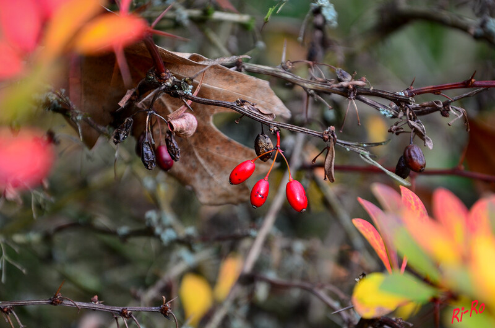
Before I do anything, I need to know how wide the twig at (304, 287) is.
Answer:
0.4cm
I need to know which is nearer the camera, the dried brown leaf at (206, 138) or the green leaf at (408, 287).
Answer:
The green leaf
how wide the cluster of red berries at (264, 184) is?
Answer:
3.0cm
